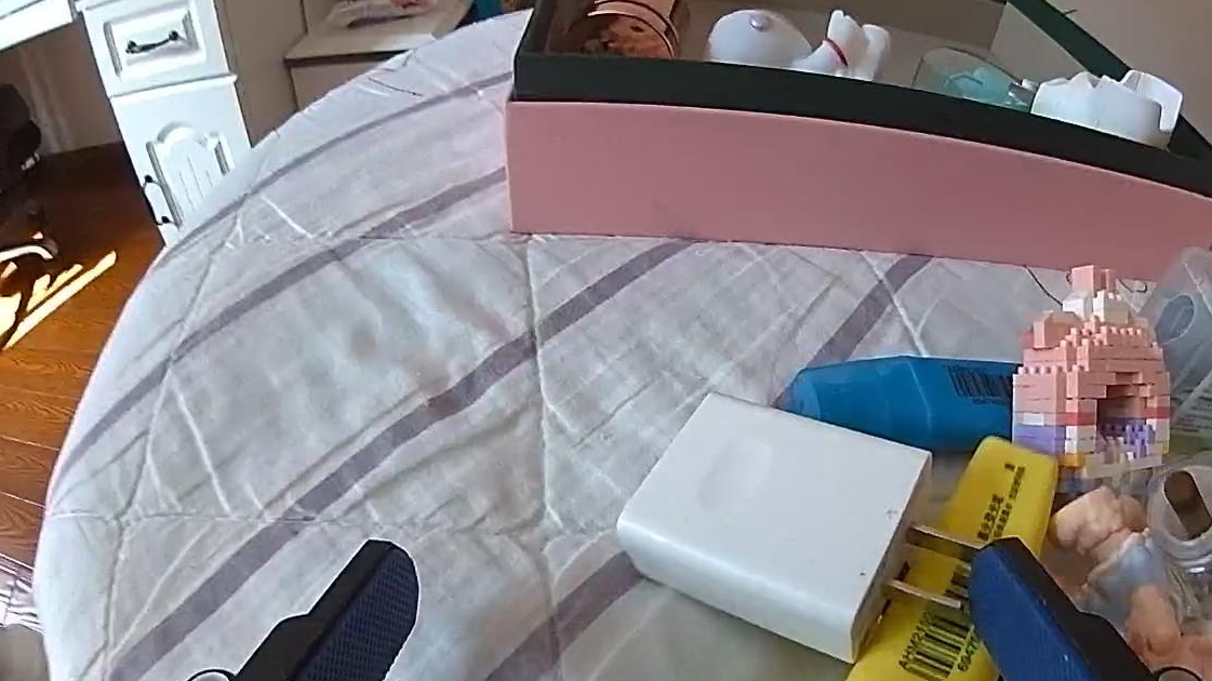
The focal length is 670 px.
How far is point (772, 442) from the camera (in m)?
0.13
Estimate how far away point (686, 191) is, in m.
0.20
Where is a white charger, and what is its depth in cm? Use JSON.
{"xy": [777, 518], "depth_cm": 11.3}
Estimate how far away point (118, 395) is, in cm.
13.6
